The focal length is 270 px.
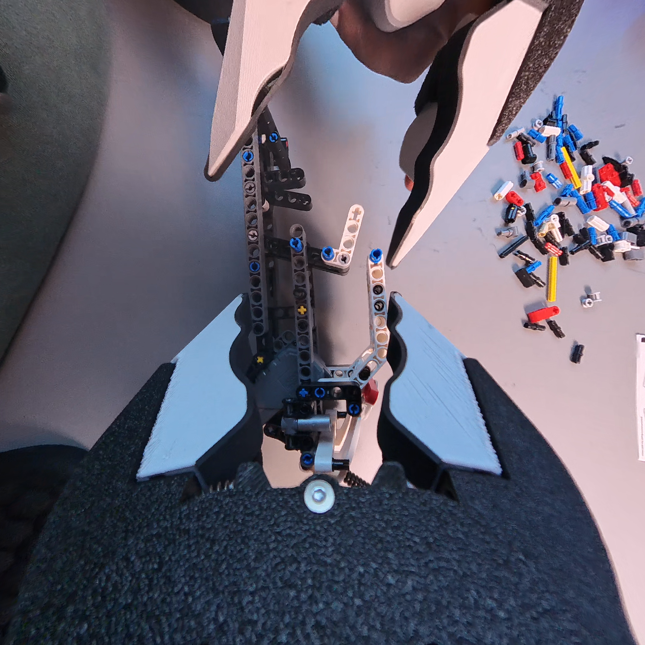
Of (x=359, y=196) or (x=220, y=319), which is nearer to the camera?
(x=220, y=319)

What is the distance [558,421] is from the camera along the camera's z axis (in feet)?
0.72

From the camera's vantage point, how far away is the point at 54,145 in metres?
0.17

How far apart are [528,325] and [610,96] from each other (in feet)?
0.84

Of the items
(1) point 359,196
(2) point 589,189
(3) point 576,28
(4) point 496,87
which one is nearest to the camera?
(4) point 496,87

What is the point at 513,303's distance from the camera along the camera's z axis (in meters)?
0.23

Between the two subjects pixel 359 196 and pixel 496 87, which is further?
pixel 359 196

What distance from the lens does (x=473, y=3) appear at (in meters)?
0.11

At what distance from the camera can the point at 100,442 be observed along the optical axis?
0.07 meters

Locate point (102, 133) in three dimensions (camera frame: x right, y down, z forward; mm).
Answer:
(-156, -133, 191)

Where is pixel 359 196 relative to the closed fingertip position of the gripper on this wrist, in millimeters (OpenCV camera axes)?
(30, -86, 63)

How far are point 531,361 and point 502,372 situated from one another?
0.094 feet

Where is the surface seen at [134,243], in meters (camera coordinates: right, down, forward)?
(-0.130, -0.055, 0.187)

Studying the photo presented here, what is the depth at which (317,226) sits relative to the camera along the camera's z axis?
8.19 inches

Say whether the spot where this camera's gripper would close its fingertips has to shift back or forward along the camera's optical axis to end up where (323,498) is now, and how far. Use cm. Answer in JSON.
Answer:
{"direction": "back", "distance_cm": 9.8}

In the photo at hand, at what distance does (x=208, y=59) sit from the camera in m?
0.21

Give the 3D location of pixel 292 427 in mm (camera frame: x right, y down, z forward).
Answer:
(-14, 49, 127)

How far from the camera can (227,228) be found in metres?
0.20

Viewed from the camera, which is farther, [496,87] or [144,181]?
[144,181]

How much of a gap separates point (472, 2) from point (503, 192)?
0.498 feet

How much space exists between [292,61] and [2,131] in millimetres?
171

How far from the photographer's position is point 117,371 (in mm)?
177

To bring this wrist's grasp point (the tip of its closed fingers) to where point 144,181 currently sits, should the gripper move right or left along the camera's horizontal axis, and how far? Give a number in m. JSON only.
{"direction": "left", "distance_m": 0.127}

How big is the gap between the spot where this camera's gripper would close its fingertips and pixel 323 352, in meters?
0.06

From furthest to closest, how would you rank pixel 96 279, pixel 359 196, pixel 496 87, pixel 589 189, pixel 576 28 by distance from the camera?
pixel 576 28, pixel 589 189, pixel 359 196, pixel 96 279, pixel 496 87

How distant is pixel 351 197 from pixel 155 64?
17.5cm

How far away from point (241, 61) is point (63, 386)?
204 mm
